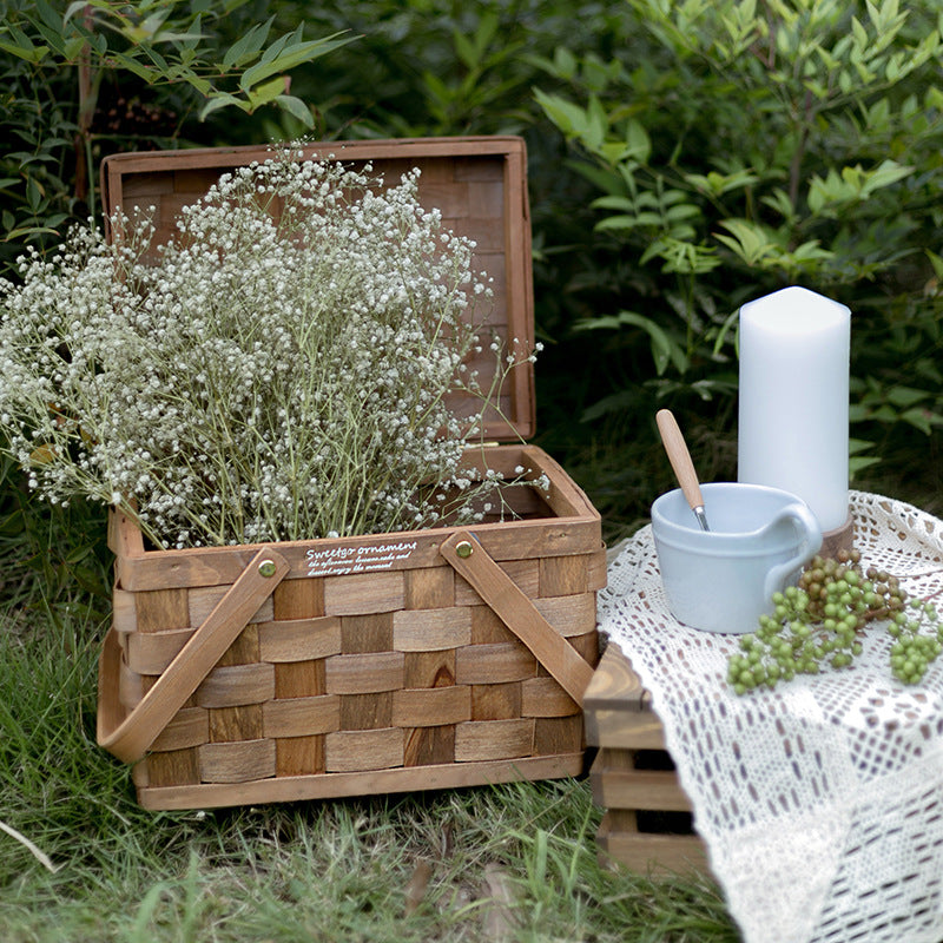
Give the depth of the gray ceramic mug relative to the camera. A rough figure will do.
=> 1024 mm
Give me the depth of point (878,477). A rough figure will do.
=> 1506 mm
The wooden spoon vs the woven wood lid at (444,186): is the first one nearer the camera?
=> yes
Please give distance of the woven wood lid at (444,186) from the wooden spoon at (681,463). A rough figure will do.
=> 307 mm
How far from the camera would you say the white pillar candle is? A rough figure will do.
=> 1101 mm
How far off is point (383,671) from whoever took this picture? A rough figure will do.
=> 1043 mm
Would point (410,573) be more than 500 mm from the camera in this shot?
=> yes
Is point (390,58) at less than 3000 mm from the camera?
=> yes
